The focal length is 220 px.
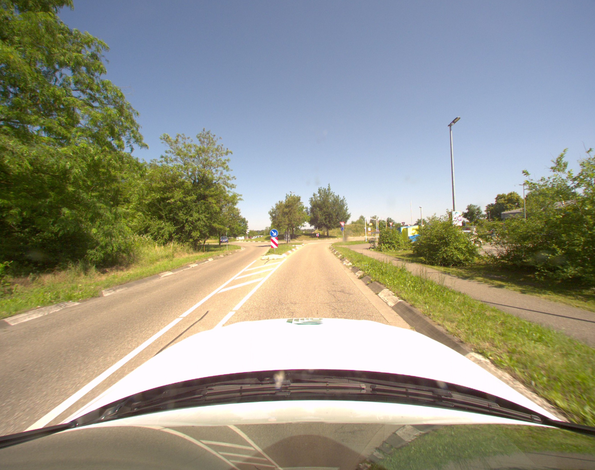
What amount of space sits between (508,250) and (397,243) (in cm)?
1217

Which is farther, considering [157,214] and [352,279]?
[157,214]

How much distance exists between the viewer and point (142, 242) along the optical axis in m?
17.6

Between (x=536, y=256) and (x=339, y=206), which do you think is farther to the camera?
(x=339, y=206)

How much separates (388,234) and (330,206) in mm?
25969

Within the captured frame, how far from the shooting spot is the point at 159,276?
948cm

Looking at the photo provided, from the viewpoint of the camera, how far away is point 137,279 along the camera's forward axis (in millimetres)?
8413

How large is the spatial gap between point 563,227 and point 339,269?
725 centimetres

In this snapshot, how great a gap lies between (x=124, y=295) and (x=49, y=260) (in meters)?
7.38

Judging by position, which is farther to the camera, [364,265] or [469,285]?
[364,265]

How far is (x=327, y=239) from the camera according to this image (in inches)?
1735

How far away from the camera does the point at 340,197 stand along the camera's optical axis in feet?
154

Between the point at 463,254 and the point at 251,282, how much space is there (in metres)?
10.7

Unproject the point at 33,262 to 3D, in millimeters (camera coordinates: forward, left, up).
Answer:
(9182, 11068, -1174)

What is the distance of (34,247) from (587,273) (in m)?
20.3

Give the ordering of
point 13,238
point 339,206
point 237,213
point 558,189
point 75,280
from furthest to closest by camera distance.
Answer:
1. point 339,206
2. point 237,213
3. point 13,238
4. point 75,280
5. point 558,189

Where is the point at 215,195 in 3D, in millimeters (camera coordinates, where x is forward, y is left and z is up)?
(24333, 9370, 4148)

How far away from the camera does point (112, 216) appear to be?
29.7 ft

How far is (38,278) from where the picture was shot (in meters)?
7.97

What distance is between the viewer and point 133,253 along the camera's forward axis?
1259 cm

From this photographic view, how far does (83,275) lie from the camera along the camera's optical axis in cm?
875

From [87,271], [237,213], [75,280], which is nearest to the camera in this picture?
[75,280]

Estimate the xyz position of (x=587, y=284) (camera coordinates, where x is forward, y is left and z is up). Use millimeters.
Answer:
(6516, -8354, -1468)
